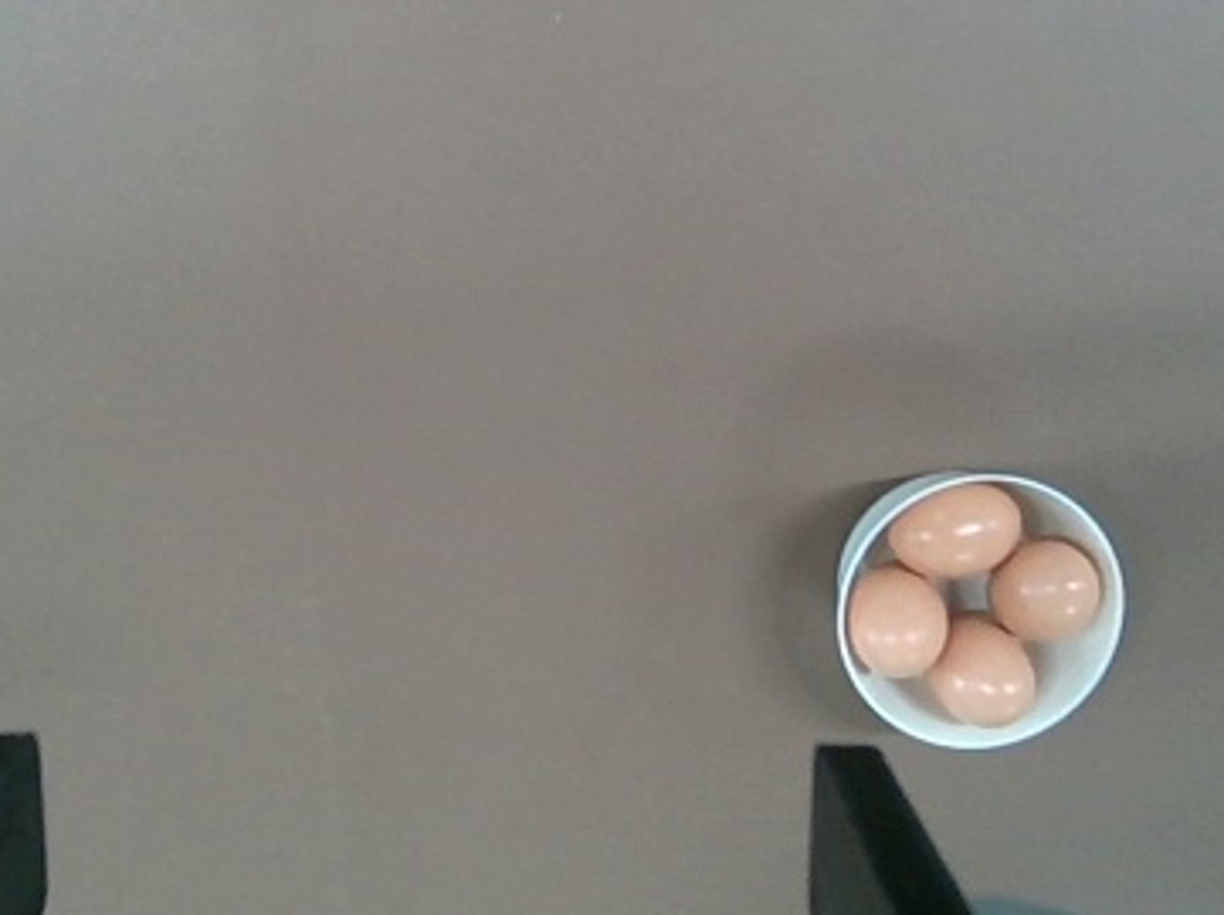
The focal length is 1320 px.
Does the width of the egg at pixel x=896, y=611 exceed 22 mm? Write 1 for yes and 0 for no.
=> 1
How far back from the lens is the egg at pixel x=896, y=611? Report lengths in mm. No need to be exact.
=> approximately 530 mm
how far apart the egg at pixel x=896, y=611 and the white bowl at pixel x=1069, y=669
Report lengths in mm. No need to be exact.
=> approximately 82 mm
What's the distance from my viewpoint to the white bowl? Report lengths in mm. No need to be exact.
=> approximately 543 mm
